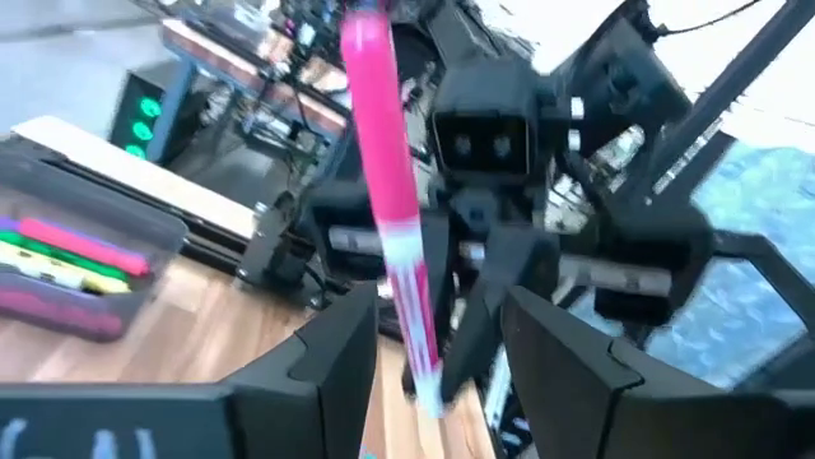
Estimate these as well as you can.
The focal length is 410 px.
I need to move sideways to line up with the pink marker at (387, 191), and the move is 16 mm to the left.
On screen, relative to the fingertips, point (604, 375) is lower.
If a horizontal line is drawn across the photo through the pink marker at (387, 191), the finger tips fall below it.
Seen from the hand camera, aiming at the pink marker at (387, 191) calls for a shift up.
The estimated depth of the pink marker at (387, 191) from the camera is 112 mm.
